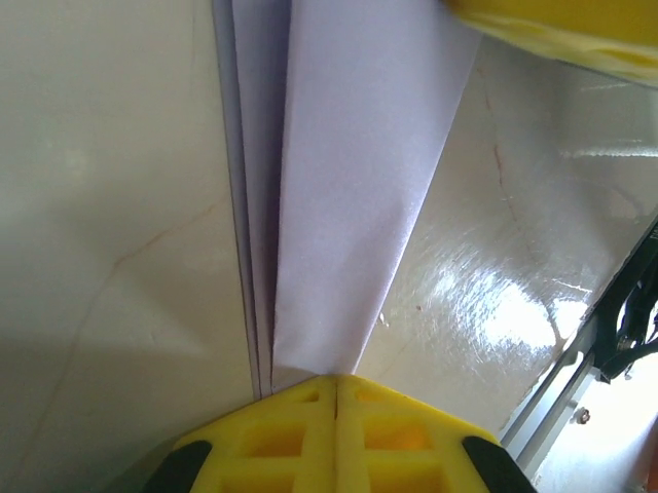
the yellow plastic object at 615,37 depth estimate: 0.050 metres
